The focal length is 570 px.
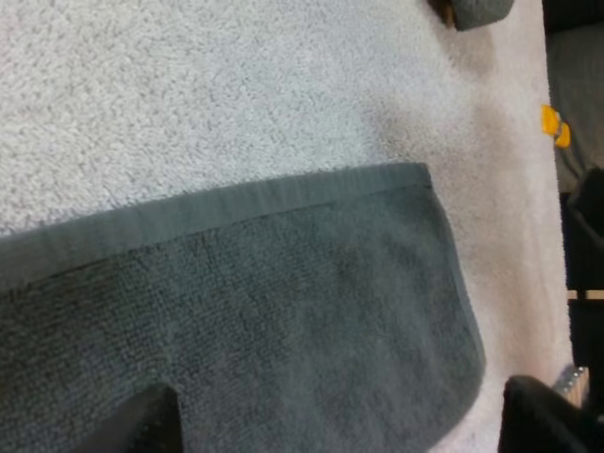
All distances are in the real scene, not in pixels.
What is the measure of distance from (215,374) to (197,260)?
4.0 cm

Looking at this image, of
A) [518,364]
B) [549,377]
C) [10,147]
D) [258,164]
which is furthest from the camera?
[549,377]

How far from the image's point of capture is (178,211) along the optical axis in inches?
7.51

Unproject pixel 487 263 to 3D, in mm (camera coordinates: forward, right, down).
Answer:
(414, 124, 19)

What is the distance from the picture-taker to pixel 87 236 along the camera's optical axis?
0.536 ft

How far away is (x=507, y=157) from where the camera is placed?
0.454m

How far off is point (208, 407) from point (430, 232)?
18.8 cm

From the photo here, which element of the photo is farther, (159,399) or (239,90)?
(239,90)

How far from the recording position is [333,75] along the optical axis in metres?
0.269

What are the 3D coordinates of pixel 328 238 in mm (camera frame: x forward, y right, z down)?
(258, 7, 1)

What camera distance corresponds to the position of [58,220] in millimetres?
160

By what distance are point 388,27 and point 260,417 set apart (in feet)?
0.699

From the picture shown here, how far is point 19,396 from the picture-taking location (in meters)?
0.146

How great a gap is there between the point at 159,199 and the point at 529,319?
1.265 ft

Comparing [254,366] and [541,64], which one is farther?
[541,64]

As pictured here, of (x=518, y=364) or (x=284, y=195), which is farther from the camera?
(x=518, y=364)

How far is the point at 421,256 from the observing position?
12.96 inches

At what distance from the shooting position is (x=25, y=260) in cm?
15.0

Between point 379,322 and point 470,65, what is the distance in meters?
0.209

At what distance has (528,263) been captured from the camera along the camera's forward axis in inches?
19.23

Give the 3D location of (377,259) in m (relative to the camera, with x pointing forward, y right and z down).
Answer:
(0.290, 0.032, 0.011)

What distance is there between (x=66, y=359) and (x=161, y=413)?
7.8cm

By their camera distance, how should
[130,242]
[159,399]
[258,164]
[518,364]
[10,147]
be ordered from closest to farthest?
[159,399] < [10,147] < [130,242] < [258,164] < [518,364]
